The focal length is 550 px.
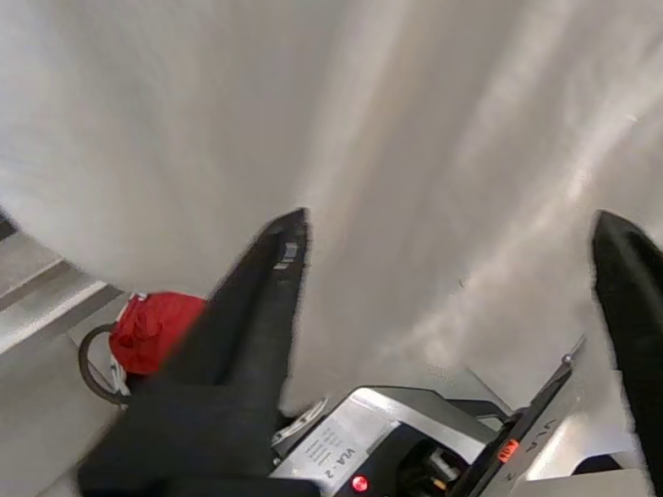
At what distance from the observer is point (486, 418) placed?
93.8cm

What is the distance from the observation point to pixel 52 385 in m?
1.133

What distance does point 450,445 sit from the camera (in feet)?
2.983

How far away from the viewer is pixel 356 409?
3.029 ft

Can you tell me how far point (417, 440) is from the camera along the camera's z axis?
0.917 meters

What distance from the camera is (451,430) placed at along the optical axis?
3.007ft

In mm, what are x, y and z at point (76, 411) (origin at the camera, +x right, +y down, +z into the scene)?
(-479, 310, 1119)

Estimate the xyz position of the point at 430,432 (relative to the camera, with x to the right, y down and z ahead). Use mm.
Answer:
(168, 309, 914)

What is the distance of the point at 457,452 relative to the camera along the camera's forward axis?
0.905 metres

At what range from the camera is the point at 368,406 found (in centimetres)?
92.5

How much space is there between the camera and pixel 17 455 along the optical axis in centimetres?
107.1
